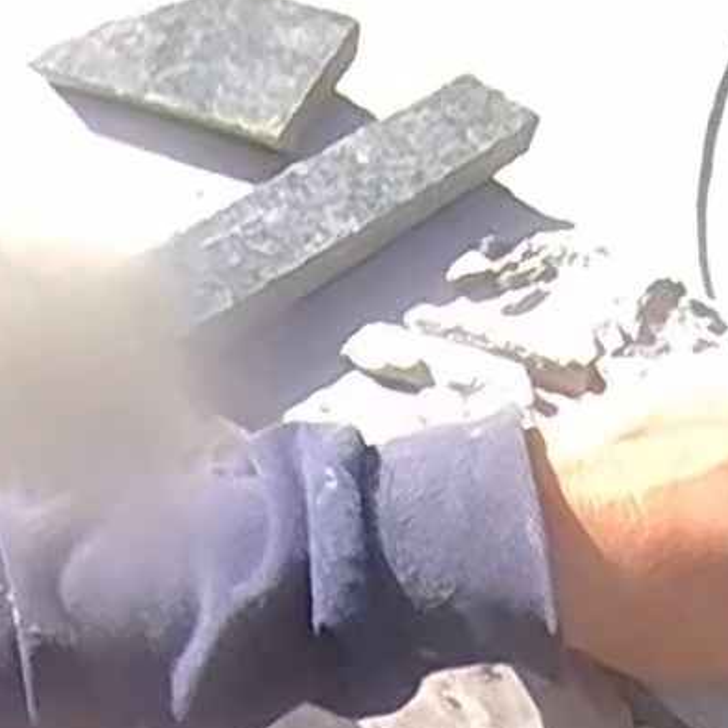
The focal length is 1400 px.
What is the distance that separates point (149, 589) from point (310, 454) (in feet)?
0.164

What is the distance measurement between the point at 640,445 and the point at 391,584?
0.223 feet

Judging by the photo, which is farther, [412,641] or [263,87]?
[263,87]

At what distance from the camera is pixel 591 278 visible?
489mm

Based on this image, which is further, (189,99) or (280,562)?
(189,99)

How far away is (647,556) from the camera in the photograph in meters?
0.318

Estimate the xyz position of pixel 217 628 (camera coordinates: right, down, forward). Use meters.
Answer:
(-0.034, 0.062, 0.320)

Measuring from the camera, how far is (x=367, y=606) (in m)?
0.310

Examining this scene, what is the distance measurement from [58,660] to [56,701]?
1.4 centimetres

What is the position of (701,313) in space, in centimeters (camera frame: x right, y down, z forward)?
(11.2, -1.6, 47.2)

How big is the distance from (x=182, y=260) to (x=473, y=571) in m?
0.193

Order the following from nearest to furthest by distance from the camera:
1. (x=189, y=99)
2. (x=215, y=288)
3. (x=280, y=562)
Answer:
(x=280, y=562) → (x=215, y=288) → (x=189, y=99)

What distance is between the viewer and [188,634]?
324 mm

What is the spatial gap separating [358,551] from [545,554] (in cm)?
4.2

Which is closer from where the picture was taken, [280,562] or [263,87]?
[280,562]

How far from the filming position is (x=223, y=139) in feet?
1.677

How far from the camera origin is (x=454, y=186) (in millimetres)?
503

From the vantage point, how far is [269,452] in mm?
341

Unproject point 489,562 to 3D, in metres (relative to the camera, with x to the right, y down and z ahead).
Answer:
(0.028, 0.044, 0.310)

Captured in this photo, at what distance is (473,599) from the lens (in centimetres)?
31.1

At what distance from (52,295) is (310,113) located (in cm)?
11.6

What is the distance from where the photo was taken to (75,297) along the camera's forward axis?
0.520 meters

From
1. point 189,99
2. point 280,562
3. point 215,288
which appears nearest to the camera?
point 280,562
